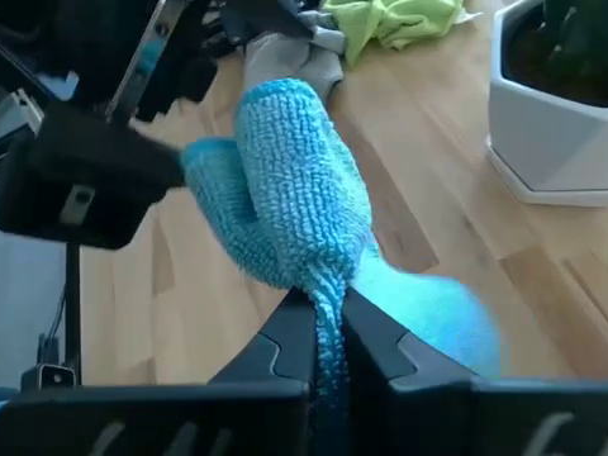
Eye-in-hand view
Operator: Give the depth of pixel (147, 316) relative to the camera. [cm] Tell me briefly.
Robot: Somewhere near 45.6 cm.
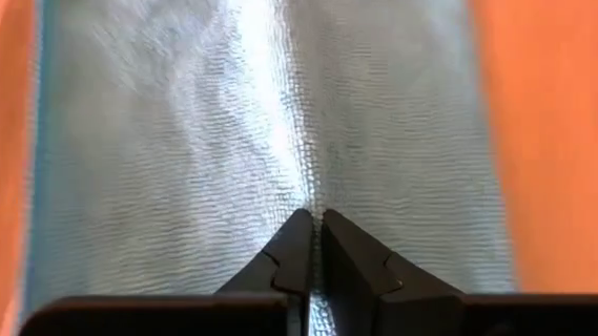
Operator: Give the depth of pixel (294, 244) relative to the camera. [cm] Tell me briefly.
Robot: Somewhere near 7.8 cm.
